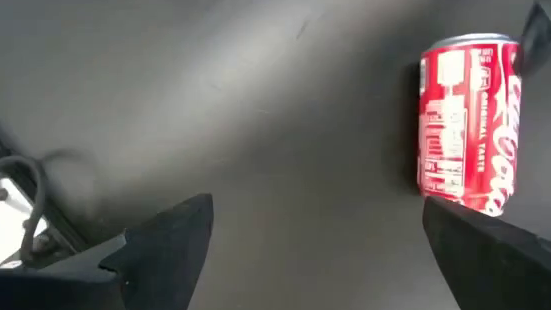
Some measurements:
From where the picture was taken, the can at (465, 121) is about 218 mm away.
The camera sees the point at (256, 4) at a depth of 264 mm.
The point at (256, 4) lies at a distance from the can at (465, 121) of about 183 mm.
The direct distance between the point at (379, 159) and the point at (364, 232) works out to 66 mm.
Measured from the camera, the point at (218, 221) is 285 mm away.
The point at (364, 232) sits 285 mm from the camera.
